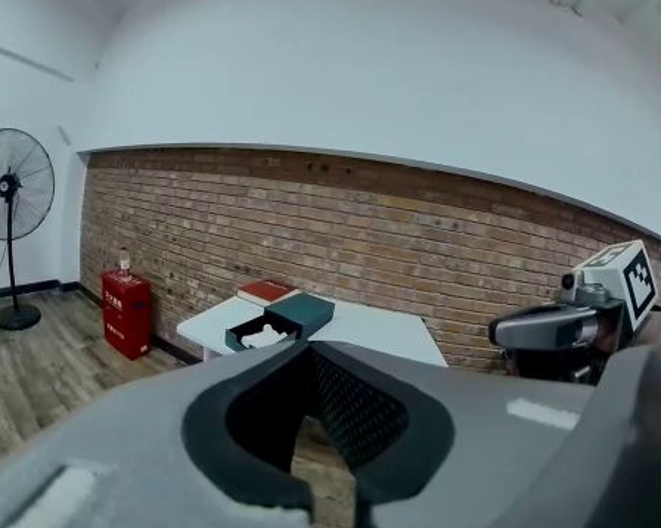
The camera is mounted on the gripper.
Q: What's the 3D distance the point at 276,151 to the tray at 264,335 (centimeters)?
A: 89.7
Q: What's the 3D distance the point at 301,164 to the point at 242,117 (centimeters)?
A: 38.1
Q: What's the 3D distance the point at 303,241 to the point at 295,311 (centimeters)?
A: 45.7
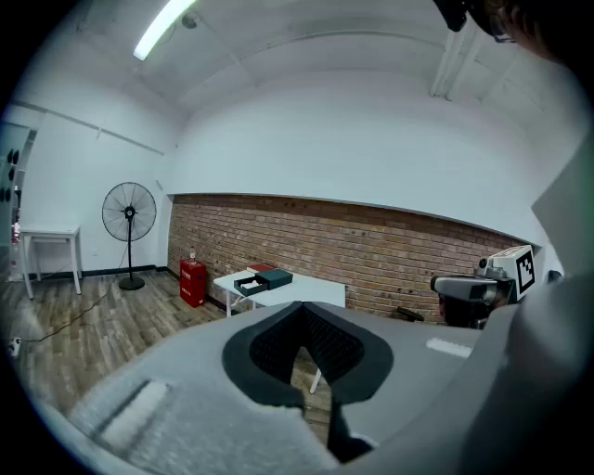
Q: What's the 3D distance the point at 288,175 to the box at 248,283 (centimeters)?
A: 91.8
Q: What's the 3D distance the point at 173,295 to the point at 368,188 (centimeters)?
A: 260.3
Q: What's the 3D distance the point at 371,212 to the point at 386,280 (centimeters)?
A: 57.8
